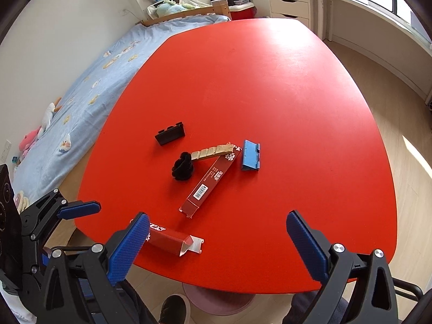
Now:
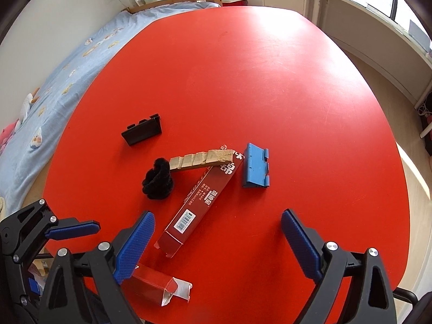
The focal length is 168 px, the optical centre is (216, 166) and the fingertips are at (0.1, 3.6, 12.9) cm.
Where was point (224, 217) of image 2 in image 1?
[228, 190]
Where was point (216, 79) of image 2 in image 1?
[226, 92]
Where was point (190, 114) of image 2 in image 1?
[205, 121]
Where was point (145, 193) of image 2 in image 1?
[174, 176]
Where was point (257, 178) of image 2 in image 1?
[250, 163]
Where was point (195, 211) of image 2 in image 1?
[208, 185]
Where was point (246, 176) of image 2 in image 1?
[242, 162]
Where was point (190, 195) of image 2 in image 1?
[205, 175]
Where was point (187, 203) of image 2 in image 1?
[202, 180]
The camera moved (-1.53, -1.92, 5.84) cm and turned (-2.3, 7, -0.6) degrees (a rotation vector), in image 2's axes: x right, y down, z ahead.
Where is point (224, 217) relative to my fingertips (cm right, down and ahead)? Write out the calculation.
Same point in image 1: (228, 190)
Lens distortion: small
With the camera's turn undone = (228, 190) rotated by (2.3, -7, 0.6) degrees = (207, 183)
Shift in y = 183 - 217 = -34 px
Pixels from centre = 183 - 166 = 17 px
Depth = (focal length · move down - pixels from centre · move ahead) / shift = (168 · (-1.92) - 17 · 5.84) / (-34) = (-322.56 - 99.28) / (-34) = -421.84 / (-34) = 12.4 cm
Right of the camera = (x - centre x) · depth / focal length = (224 - 216) · 12.4 / 168 = 0.6 cm
Down from the camera = (y - centre y) · depth / focal length = (217 - 166) · 12.4 / 168 = 3.8 cm
Offset = (right, down, depth) - fingertips = (0.6, 3.8, 12.4) - (0.1, 3.6, 12.9) = (0.5, 0.2, -0.5) cm
Between the fingers? yes
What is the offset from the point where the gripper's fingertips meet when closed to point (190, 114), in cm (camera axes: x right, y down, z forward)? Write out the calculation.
Same point in image 1: (205, 121)
Lens distortion: small
With the camera's turn undone = (205, 121) rotated by (2.3, -7, 0.6) degrees = (184, 113)
Shift in x = 184 - 190 = -6 px, too small to triangulate
Depth by eye ≈ 16.8 cm
Right of the camera ≈ -2.7 cm
Down from the camera ≈ -5.5 cm
Offset = (right, down, depth) - fingertips = (-2.7, -5.5, 16.8) - (0.1, 3.6, 12.9) = (-2.8, -9.1, 3.9) cm
Between the fingers? no
